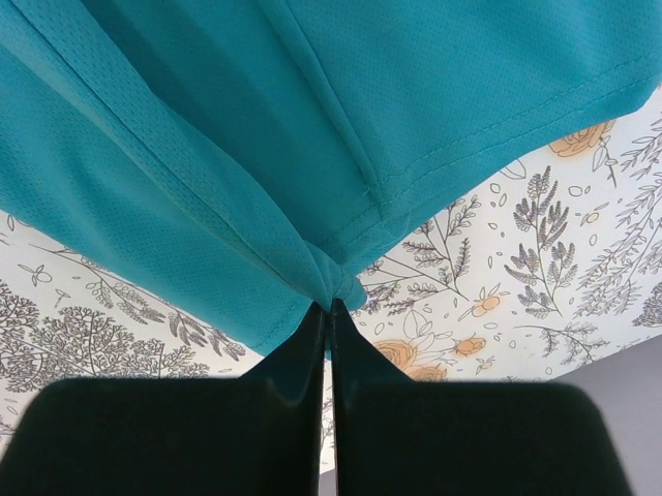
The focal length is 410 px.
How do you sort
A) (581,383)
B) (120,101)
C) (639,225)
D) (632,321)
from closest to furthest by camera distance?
1. (120,101)
2. (639,225)
3. (632,321)
4. (581,383)

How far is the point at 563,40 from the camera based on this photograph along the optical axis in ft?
0.442

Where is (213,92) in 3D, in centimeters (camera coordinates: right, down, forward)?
(-3.8, -5.2, 13.1)

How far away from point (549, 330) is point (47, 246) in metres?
0.275

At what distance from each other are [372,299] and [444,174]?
0.078 meters

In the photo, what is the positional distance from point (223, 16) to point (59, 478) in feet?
0.406

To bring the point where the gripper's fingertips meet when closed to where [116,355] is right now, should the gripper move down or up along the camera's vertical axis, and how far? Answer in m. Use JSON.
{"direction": "down", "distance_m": 0.034}

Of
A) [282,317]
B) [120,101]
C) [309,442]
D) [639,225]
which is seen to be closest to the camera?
[309,442]

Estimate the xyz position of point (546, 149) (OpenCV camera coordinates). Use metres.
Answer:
(0.091, -0.044, 0.170)

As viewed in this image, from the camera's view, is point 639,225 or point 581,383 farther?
point 581,383

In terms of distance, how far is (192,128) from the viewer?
0.131 meters

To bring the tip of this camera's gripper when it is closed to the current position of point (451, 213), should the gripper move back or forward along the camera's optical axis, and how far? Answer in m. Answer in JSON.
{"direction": "forward", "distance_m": 0.035}

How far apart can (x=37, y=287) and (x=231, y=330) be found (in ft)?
0.275

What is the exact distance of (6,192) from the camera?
0.457 ft

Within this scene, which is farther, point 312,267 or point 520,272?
point 520,272

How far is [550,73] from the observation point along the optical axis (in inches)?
5.62

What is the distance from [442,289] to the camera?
216 millimetres

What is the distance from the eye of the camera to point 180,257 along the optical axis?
0.542 feet

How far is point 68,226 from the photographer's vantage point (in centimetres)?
15.1

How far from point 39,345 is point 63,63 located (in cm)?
14.6

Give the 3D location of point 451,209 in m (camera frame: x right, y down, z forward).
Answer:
(0.054, -0.019, 0.182)

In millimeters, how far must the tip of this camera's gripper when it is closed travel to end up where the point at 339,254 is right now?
31

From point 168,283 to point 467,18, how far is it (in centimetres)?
14.8

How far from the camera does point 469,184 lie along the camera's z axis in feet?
0.555

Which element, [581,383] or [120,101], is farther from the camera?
[581,383]

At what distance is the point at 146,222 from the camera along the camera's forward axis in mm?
154

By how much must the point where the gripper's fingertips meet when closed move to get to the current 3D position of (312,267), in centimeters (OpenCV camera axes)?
(-0.5, -1.4, 0.2)
